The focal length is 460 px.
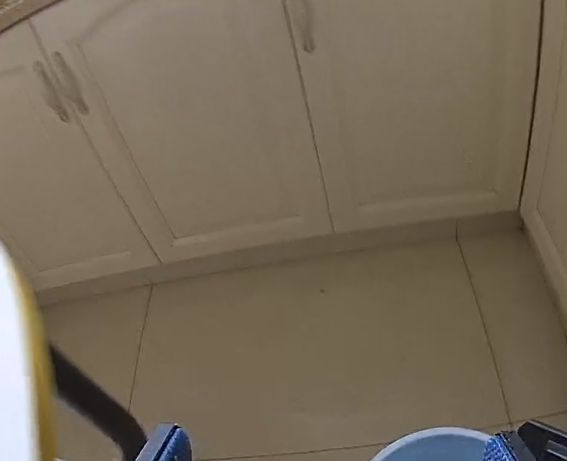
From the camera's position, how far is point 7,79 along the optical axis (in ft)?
2.579

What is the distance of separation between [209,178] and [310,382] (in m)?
0.460

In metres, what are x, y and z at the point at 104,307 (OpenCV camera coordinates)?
(-0.485, 0.191, 1.212)

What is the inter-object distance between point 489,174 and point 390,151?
0.226 meters

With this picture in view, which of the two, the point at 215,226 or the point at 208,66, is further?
the point at 215,226

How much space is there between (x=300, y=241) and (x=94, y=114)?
541mm

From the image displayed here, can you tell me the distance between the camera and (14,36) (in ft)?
2.382

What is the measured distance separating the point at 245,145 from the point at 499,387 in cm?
67.2

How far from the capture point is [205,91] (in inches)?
32.95

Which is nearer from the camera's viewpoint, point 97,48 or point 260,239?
point 97,48

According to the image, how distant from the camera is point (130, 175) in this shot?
96.3 cm

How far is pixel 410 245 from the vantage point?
1113mm

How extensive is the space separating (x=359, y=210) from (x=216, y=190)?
0.311 meters

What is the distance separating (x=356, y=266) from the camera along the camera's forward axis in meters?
1.105

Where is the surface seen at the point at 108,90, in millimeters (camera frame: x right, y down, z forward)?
(-327, -269, 824)

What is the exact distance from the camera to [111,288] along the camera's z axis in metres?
1.220

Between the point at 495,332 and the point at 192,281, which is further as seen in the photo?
the point at 192,281

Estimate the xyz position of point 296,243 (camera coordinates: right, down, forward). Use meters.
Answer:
(0.029, 0.031, 1.111)

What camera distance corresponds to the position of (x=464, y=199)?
99.5 cm

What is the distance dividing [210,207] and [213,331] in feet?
0.921

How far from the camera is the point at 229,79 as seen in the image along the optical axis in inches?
32.26
